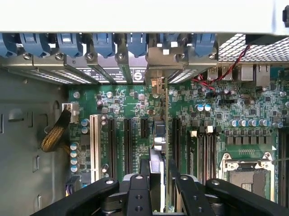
How far apart are the green motherboard at <217, 103> and the spot at <71, 122> in real space, point to point? Reply in plain English.
18.9 cm
Which is more close to camera, the gpu at <165, 135> or the green motherboard at <217, 103>? Reply in plain English.
the gpu
Is it the spot at <89, 195> or the spot at <183, 118> that's farther from the camera? Reply in plain English.
I think the spot at <183, 118>.
Guess how far the spot at <63, 177> is from the lens. Reply in plain English.
I'd say 22.1 cm.
Where along the depth axis is the spot at <160, 167>, counting from the camera? Reply in plain English.
I'd estimate 12.7 cm.
How far from the camera would you say the spot at <71, 122> is? Reply in plain English.
Close to 22.6 cm.
What's the z-distance of the spot at <17, 143> from the camera? Reply in plain English.
Its depth is about 14.1 cm.
